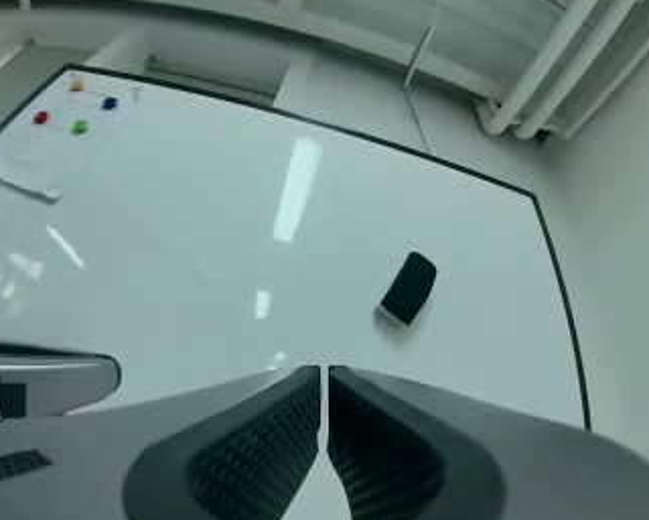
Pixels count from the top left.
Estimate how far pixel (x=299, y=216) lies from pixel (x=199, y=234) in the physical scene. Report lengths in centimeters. It's about 15 cm.
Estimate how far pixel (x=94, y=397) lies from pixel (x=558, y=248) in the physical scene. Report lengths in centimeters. It's about 152 cm.
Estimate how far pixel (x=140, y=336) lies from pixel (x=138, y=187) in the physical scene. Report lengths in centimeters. It's about 23 cm.
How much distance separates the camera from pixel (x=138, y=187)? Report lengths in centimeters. Estimated at 42 cm.
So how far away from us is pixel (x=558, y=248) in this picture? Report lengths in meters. Approximately 1.15 m.
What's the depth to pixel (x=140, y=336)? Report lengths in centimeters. About 34 cm.
